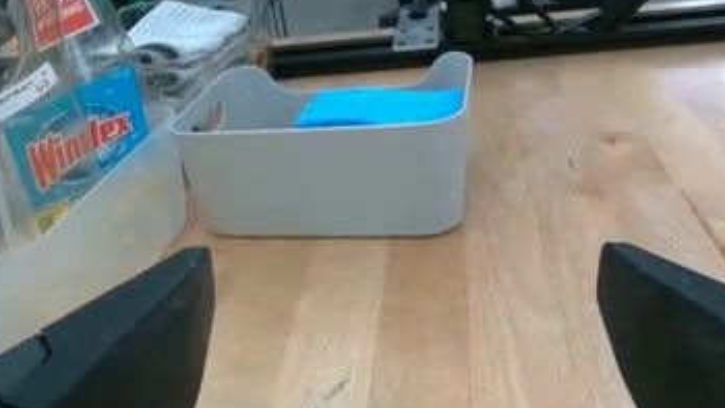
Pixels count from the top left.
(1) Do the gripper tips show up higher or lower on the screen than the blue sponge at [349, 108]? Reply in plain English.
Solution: In the picture, the gripper tips appear lower than the blue sponge at [349, 108].
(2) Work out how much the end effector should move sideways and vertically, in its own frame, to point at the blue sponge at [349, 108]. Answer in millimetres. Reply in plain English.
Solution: It's 5 millimetres left and 70 millimetres down.
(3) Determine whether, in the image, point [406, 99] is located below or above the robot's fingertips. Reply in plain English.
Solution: In the image, point [406, 99] is above the robot's fingertips.
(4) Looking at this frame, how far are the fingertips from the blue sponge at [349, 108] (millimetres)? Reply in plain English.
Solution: About 334 millimetres straight-line.
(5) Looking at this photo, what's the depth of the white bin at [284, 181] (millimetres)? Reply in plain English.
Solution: Roughly 427 millimetres.
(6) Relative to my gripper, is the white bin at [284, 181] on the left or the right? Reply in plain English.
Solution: Left, I think.
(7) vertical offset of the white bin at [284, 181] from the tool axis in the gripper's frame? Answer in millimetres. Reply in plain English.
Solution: It's 109 millimetres down.
